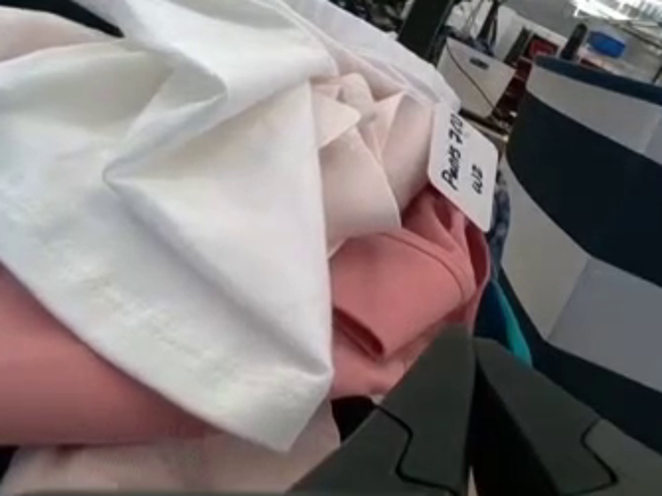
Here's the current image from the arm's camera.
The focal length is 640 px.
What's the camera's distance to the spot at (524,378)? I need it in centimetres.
The depth is 8.4 centimetres.
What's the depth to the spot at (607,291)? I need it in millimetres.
Around 371 millimetres.
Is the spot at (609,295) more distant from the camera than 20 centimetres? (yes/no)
Yes
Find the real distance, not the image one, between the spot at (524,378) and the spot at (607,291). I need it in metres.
I'd say 0.320 metres.
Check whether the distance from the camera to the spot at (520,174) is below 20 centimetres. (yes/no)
No
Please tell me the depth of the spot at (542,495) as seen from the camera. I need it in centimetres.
6.4 centimetres from the camera.
